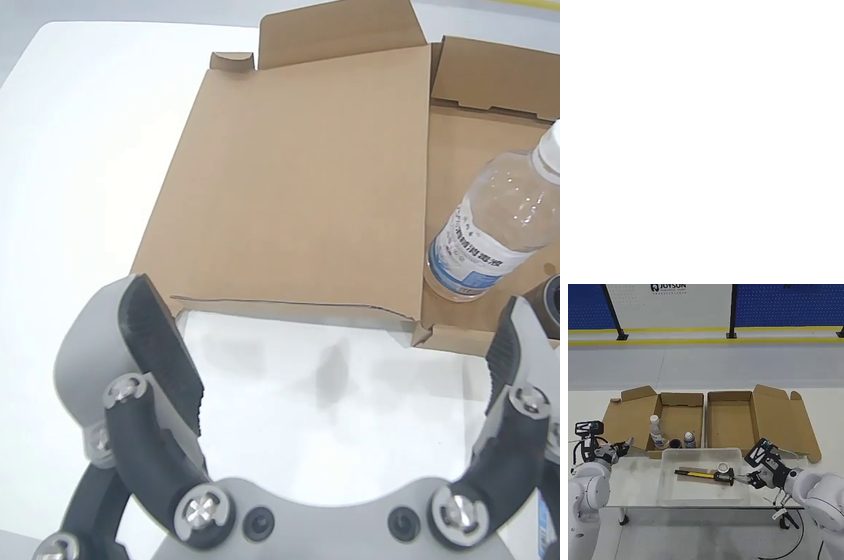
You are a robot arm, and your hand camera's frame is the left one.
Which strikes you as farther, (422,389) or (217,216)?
(217,216)

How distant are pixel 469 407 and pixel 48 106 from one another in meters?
0.584

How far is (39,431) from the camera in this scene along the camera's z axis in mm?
315

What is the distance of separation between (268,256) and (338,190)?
0.287 feet

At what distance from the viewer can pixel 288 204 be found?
0.327m

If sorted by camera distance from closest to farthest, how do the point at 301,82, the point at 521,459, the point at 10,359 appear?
1. the point at 521,459
2. the point at 10,359
3. the point at 301,82

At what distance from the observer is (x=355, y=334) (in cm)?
31.0

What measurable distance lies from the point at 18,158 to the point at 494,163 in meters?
0.498

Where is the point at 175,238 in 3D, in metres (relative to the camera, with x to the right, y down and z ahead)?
(-0.102, -0.040, 0.355)

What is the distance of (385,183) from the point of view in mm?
297

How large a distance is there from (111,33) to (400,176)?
467mm

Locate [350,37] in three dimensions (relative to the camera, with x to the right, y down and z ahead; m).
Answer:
(0.075, -0.267, 0.363)

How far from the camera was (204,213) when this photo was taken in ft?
1.167

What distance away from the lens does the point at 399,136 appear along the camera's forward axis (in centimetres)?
30.9

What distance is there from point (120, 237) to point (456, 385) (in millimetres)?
356

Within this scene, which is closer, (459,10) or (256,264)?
(256,264)

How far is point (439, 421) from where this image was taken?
27.7 centimetres

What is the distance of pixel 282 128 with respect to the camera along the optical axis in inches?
14.50

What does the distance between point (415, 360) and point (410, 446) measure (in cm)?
7.2

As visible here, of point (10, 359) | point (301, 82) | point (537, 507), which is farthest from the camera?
point (301, 82)

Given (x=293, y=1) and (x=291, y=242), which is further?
(x=293, y=1)

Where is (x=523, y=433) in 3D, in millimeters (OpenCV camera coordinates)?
(54, 34, 69)

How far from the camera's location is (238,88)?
1.368ft
